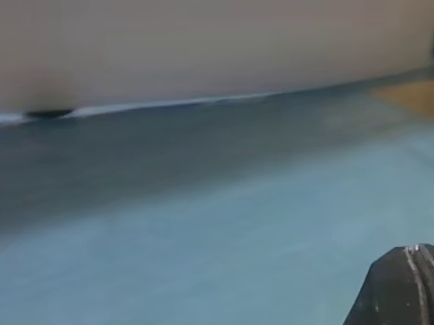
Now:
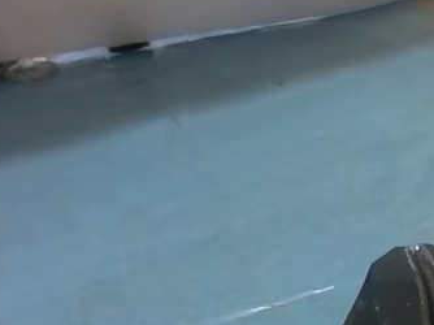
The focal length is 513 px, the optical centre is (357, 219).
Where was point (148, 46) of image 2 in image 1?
[72, 113]
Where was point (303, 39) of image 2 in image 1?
[253, 119]
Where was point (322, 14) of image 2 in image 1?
[272, 91]
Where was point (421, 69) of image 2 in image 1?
[386, 168]
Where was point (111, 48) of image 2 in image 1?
[26, 113]
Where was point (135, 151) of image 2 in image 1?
[55, 260]
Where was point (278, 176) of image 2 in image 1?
[239, 307]
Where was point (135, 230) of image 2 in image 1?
out of view
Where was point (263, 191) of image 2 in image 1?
out of view
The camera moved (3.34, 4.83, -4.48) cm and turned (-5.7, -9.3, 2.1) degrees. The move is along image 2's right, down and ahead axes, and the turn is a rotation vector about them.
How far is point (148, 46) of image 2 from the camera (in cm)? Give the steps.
Match in image 1: (72, 113)
Lens distortion: too large to triangulate
Depth by eye ≈ 57.2 cm
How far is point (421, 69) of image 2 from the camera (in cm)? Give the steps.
Match in image 1: (386, 168)
Lens distortion: small
Without the rotation = (386, 168) rotated by (5.7, 9.3, -2.1) degrees = (469, 111)
Parallax in x = 469 - 421 = 48 px
Pixels from centre = 469 - 357 = 112 px
Depth = (focal length * move right - pixels from centre * move ahead) / parallax = (513 * 3.34 - 112 * (-4.48)) / 48 = (1713.42 - (-501.76)) / 48 = 2215.18 / 48 = 46.1 cm
